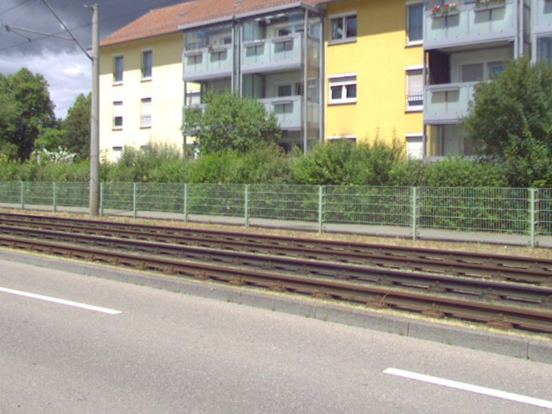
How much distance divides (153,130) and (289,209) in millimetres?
18287

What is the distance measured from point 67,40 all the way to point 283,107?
33.0 feet

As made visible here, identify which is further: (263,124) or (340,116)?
(340,116)

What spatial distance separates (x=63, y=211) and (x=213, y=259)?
44.6ft

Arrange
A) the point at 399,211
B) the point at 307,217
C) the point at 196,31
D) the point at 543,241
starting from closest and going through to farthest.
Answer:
the point at 543,241, the point at 399,211, the point at 307,217, the point at 196,31

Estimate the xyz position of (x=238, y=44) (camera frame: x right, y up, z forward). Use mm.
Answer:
(-1754, 7301, 29707)

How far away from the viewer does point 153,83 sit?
117 ft

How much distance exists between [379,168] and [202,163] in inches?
282

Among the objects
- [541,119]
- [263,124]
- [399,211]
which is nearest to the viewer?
[541,119]

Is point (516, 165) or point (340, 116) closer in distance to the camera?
point (516, 165)

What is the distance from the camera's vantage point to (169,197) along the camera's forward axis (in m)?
23.3

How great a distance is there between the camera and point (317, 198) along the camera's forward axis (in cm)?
1844

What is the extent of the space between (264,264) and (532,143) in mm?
7515

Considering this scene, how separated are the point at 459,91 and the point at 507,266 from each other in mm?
14487

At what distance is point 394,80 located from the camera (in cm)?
2663

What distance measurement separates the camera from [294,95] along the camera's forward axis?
98.2 feet

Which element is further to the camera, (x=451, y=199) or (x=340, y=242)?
(x=451, y=199)

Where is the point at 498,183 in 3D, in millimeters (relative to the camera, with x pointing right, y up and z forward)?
(5057, 550, 15125)

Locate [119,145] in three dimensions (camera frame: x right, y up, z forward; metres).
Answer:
(-9.17, 3.48, 37.51)

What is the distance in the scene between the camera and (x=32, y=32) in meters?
20.0

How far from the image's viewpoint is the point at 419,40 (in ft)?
85.7

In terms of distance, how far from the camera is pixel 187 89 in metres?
33.8

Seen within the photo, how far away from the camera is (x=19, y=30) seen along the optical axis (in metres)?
19.6
